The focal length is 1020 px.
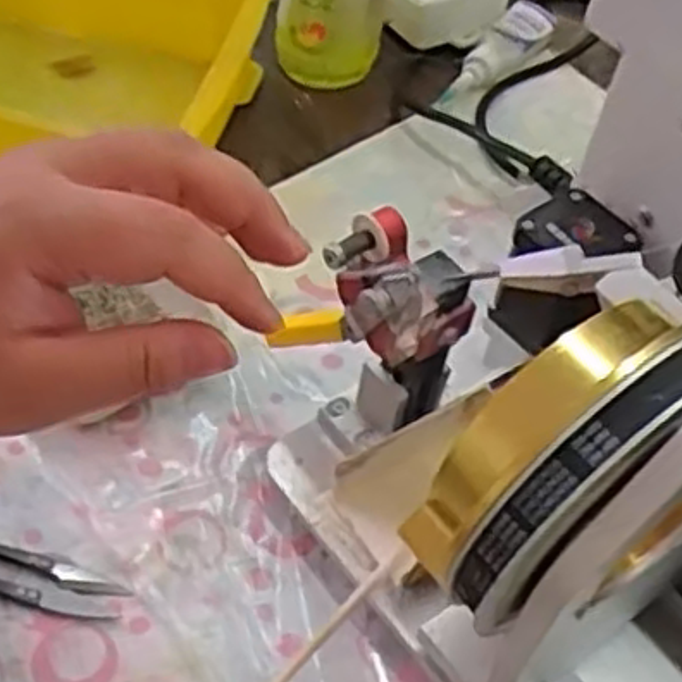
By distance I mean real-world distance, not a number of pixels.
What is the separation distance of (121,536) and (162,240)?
23.0 cm

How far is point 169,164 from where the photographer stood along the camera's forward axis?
26.8 cm

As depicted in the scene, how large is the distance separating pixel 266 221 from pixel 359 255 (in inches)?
4.42

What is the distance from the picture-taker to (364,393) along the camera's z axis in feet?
1.527

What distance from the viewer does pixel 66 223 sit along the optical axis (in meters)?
0.253

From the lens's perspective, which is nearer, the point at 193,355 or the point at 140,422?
the point at 193,355

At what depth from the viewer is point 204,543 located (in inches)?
17.81

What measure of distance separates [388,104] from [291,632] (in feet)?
1.181

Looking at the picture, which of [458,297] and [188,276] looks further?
[458,297]

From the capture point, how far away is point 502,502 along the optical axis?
0.276 m

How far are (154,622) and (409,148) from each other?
338 millimetres

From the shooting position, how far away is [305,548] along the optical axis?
1.495ft

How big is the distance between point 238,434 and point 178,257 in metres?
0.242

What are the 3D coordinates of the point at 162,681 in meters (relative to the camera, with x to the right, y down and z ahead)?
(-0.073, 0.140, 0.412)

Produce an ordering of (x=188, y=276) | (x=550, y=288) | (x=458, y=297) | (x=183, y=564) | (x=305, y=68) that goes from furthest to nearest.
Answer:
(x=305, y=68), (x=183, y=564), (x=458, y=297), (x=550, y=288), (x=188, y=276)

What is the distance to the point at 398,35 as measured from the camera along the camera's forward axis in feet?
2.213

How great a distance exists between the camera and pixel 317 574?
449 millimetres

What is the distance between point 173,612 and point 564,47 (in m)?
0.475

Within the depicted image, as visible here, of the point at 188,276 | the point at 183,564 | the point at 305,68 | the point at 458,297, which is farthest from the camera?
the point at 305,68

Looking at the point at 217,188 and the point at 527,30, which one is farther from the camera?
the point at 527,30

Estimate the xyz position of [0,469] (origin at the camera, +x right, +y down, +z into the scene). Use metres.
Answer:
(-0.157, 0.059, 0.461)

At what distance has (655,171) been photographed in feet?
1.436

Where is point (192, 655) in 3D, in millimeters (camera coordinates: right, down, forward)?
(-62, 131, 420)
